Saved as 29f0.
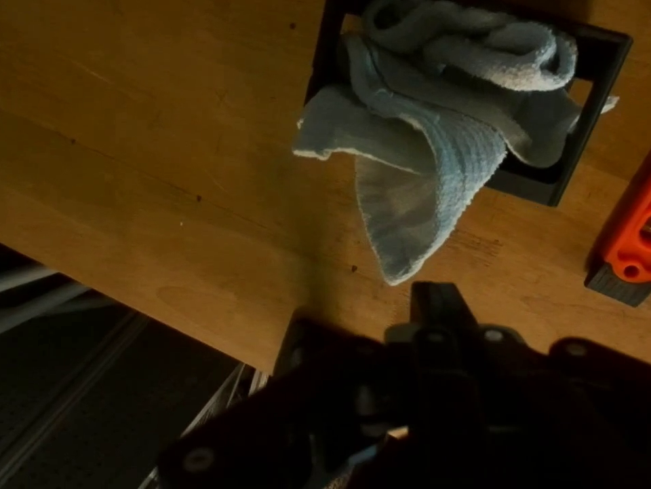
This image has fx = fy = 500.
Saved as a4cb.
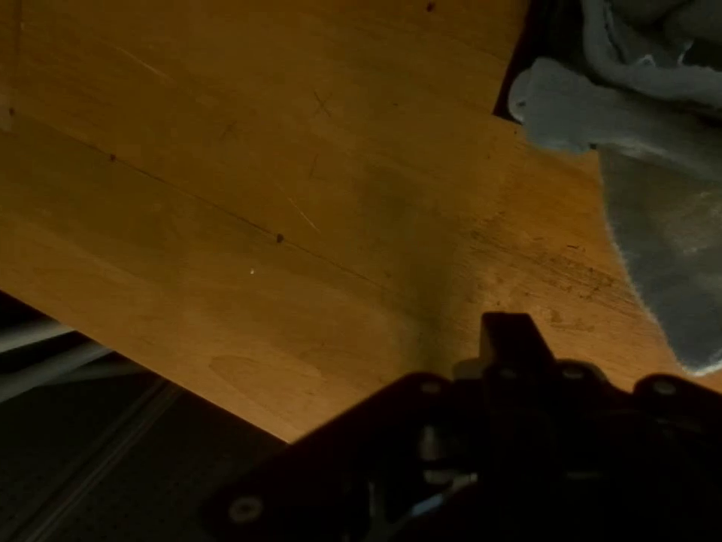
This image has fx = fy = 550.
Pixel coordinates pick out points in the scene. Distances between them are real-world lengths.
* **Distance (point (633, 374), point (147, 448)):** 89.1 centimeters
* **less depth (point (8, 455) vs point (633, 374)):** point (633, 374)
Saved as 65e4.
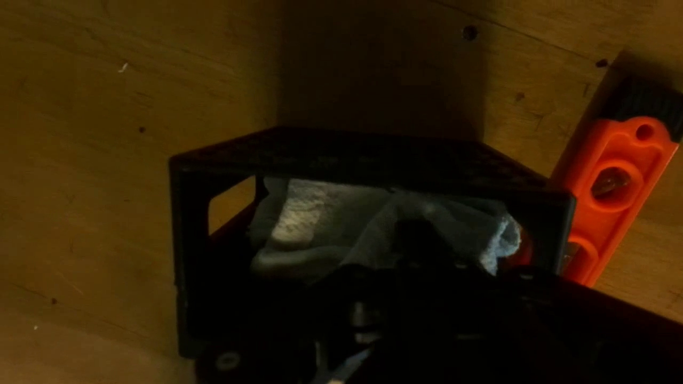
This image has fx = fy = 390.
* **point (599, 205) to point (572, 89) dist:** 7.1 centimeters
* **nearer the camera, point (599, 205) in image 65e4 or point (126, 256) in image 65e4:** point (599, 205) in image 65e4
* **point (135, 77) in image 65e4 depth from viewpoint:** 26.7 centimeters
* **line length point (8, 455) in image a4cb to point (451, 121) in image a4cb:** 90.4 centimeters
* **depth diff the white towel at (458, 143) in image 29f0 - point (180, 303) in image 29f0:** -29.9 centimeters
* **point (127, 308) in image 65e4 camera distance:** 31.7 centimeters
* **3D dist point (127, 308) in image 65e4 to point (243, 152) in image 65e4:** 23.1 centimeters
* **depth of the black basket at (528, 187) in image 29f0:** 23.4 centimeters
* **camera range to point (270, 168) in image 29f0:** 42.3 centimeters
